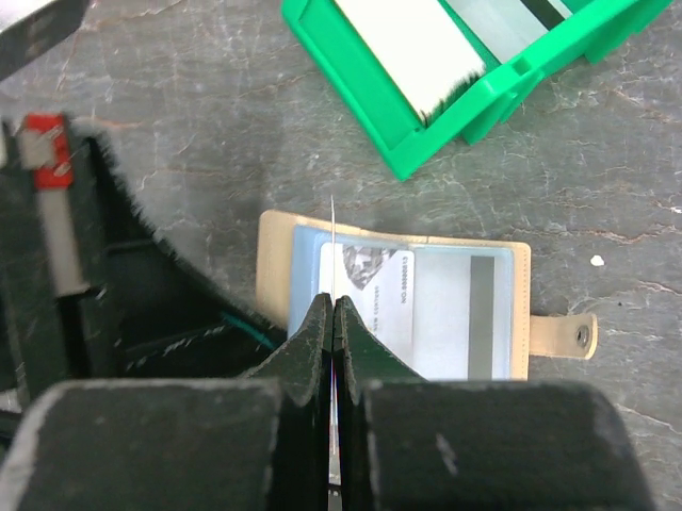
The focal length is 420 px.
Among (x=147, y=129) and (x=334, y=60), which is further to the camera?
(x=147, y=129)

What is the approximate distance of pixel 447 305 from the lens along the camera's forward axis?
233 mm

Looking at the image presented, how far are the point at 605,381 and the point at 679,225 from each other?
0.100 m

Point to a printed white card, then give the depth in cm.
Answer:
[377, 293], 20.3 cm

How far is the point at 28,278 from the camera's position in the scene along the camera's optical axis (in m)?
0.106

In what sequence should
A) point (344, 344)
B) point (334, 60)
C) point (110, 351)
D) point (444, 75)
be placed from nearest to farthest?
point (344, 344), point (110, 351), point (444, 75), point (334, 60)

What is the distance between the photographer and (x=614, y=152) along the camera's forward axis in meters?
0.245

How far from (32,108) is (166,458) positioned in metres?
0.315

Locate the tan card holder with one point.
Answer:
(276,261)

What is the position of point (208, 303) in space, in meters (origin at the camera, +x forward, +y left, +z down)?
(0.166, 0.052, 0.019)

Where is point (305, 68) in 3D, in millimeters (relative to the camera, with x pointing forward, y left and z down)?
(258, 21, -117)

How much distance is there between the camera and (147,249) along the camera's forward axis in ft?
0.475

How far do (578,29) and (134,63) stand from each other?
249mm

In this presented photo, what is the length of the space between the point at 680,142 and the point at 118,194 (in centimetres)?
29.8

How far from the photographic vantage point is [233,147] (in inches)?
10.01

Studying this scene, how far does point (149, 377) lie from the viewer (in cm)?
14.6

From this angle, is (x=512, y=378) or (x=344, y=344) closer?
(x=344, y=344)

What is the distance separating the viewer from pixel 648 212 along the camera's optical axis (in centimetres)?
24.0

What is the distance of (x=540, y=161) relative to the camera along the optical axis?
246mm
